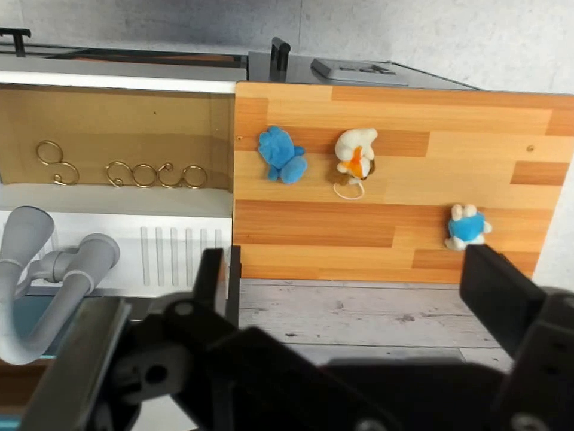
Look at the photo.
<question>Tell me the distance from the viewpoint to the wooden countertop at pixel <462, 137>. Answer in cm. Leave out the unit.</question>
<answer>53.1</answer>
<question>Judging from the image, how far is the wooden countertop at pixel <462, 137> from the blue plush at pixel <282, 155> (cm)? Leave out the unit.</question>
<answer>21.9</answer>
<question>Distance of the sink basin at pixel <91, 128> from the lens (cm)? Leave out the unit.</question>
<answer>57.6</answer>
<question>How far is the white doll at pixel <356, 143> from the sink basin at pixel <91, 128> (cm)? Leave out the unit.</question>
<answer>34.8</answer>
